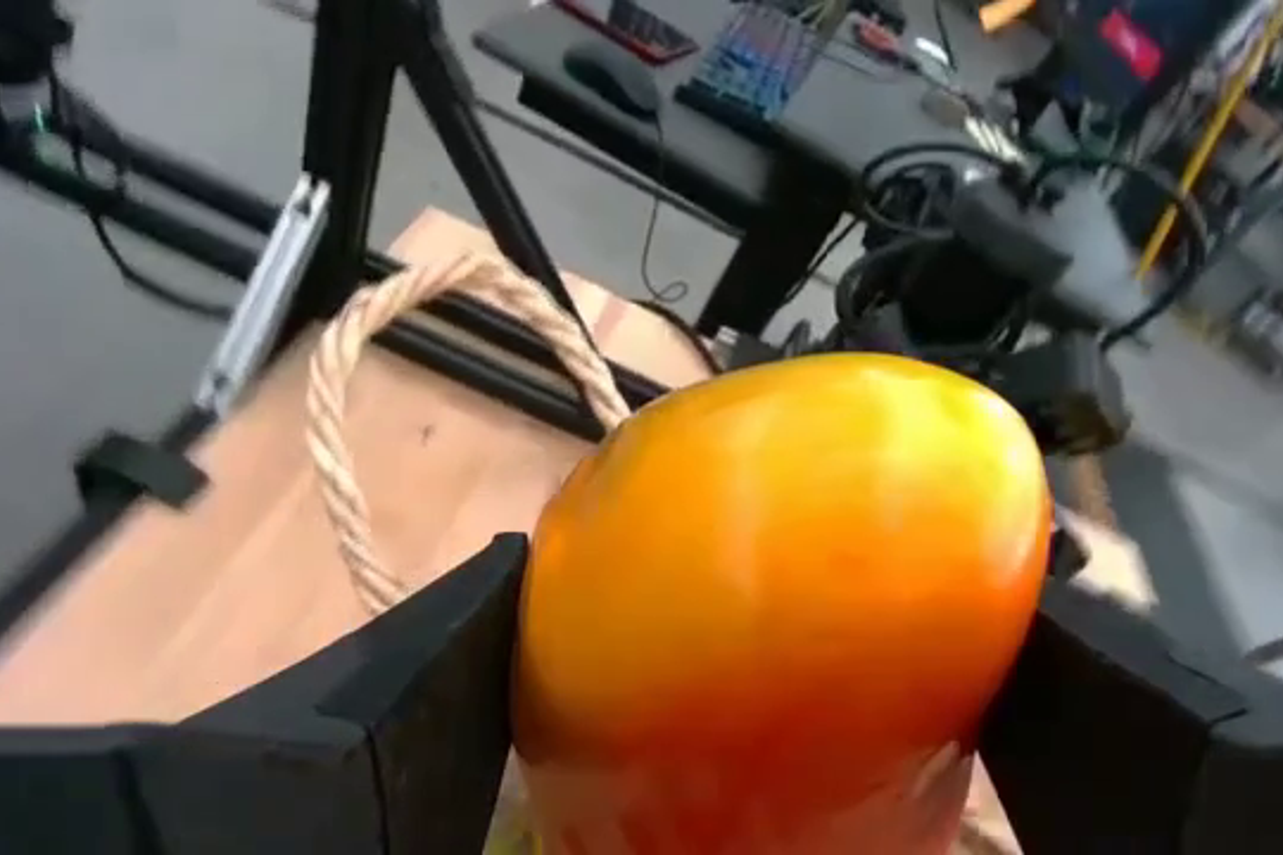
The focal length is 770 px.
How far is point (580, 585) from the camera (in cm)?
8.1
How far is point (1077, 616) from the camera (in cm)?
7.7
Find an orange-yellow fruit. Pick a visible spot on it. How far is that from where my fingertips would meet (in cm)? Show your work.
Where the fingertips would meet: at (743, 564), depth ≈ 10.9 cm
Orange-yellow fruit: at (794, 537), depth ≈ 7.3 cm
Forward = object depth - fingertip depth = 7.3 - 10.9 = -3.6 cm
Right of the fingertips ≈ 0.1 cm
Down from the fingertips ≈ -0.9 cm
Distance = √(forward² + right² + down²) = √((-3.6)² + 0.1² + (-0.9)²) = 3.7 cm
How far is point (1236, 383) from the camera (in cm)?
372.1
